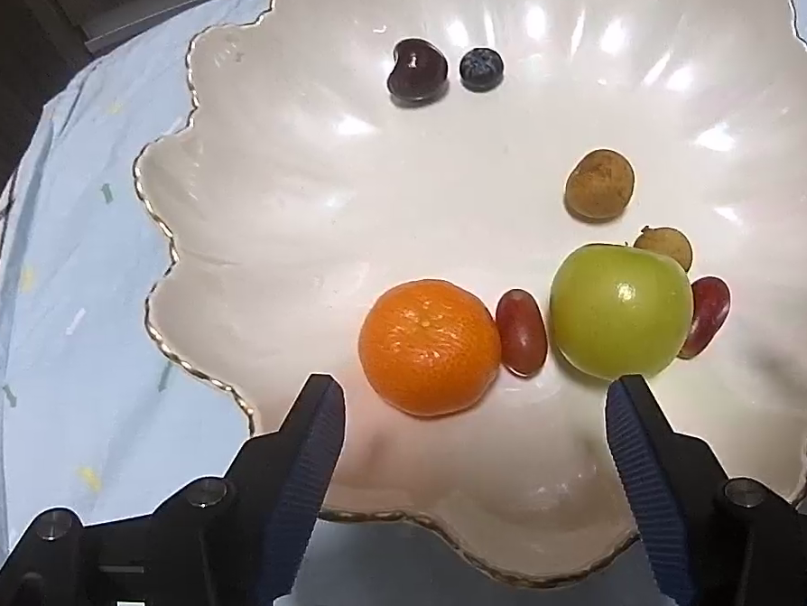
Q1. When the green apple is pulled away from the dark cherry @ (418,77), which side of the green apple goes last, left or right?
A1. left

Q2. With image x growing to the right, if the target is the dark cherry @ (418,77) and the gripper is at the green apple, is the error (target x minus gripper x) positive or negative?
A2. negative

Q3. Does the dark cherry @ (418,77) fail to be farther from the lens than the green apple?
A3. no

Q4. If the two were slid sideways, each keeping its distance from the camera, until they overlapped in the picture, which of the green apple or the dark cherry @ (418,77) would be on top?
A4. the green apple

